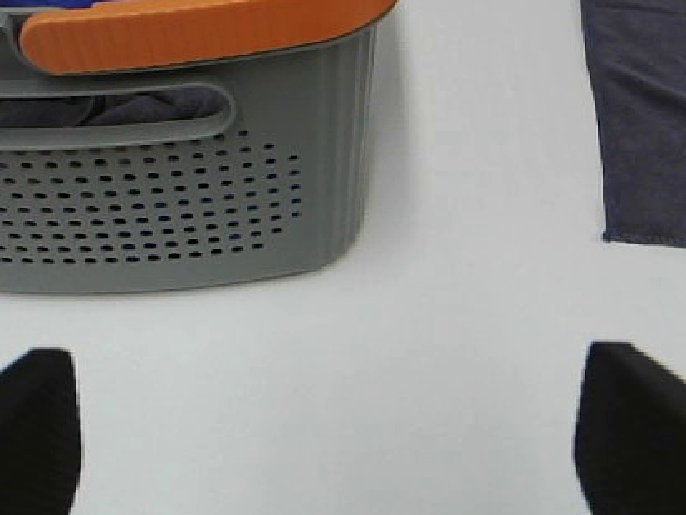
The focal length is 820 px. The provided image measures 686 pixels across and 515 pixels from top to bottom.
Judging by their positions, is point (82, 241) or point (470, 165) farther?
point (470, 165)

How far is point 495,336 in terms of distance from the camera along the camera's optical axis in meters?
0.423

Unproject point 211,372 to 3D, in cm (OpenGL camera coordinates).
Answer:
(-6.5, -5.7, -41.1)

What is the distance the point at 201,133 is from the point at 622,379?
0.248 meters

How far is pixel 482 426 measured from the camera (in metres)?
0.394

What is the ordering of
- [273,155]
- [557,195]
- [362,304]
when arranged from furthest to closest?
[557,195] > [362,304] > [273,155]

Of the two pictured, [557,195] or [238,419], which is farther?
[557,195]

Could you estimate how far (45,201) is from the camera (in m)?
0.363

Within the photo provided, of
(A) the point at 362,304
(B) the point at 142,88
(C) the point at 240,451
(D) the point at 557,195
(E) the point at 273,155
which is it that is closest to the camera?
(B) the point at 142,88

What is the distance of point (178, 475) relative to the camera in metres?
0.380

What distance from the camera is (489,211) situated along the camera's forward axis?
0.473 meters

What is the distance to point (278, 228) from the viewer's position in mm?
403

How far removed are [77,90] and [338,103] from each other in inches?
4.16

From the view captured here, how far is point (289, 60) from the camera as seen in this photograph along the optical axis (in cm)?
30.8

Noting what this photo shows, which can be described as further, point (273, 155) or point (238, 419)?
point (238, 419)

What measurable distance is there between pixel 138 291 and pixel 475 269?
0.182m

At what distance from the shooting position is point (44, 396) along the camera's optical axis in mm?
106

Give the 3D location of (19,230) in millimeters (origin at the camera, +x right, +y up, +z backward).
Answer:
(-151, 13, -382)

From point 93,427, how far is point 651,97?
1.277ft

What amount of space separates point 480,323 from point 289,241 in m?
0.107

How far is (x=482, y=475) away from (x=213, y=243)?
0.540ft

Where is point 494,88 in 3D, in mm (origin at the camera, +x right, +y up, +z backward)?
(100, 111, -536)

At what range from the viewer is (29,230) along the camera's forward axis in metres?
0.382
